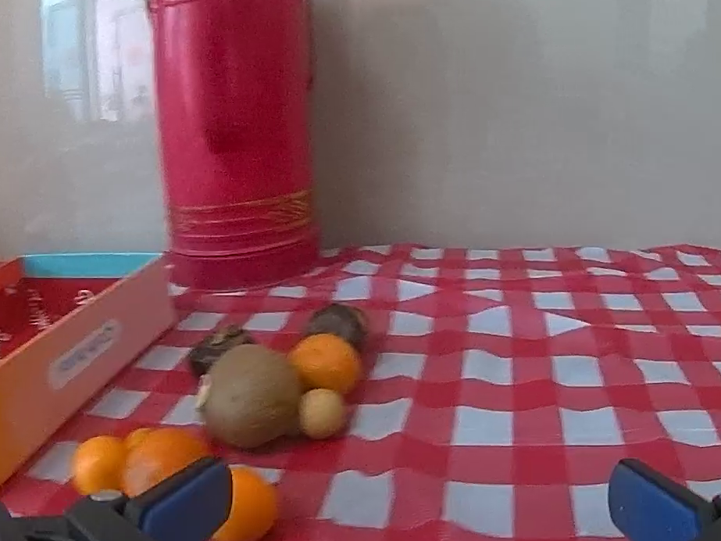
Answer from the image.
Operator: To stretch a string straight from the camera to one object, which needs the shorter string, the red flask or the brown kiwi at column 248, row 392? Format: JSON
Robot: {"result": "the brown kiwi"}
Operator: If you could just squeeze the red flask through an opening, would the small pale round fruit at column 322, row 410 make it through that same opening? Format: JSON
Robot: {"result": "yes"}
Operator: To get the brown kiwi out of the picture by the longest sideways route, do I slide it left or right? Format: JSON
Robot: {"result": "right"}
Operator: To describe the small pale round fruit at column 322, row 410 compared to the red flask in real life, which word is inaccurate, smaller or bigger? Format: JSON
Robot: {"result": "bigger"}
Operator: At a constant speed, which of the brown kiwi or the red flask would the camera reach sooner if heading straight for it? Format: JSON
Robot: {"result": "the brown kiwi"}
